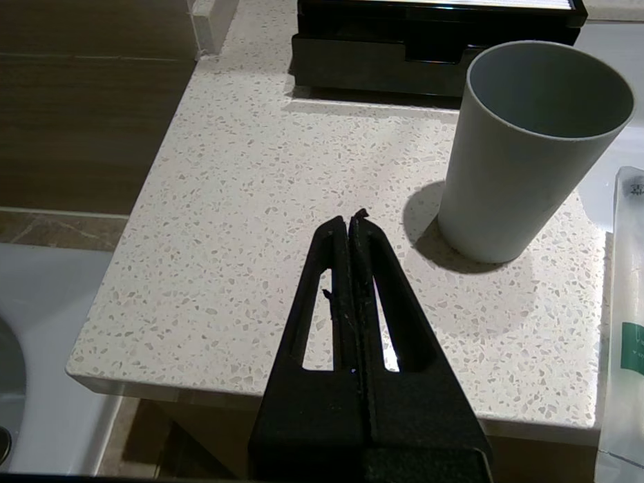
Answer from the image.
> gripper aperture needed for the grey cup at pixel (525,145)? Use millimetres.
around 75 mm
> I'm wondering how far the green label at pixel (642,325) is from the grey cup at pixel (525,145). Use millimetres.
around 123 mm
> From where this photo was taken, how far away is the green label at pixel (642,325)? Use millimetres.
around 243 mm
